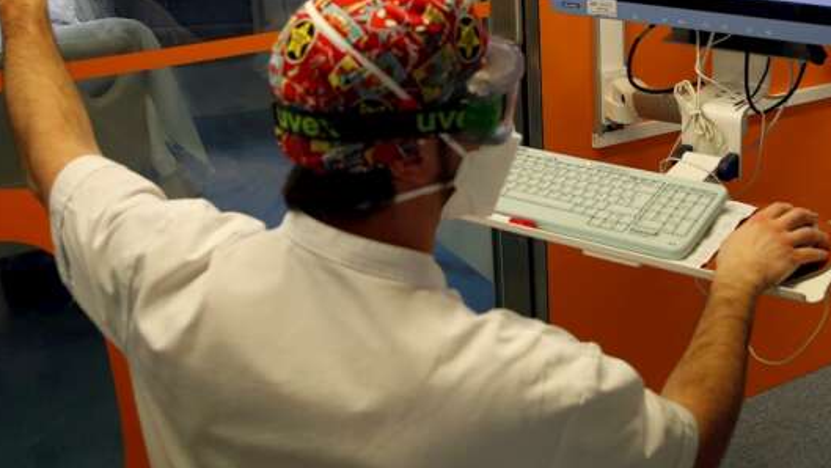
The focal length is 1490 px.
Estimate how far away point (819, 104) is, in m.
2.656
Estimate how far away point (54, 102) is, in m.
1.563
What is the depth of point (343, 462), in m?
1.197
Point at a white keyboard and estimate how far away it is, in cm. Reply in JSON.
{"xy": [610, 204], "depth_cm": 180.9}
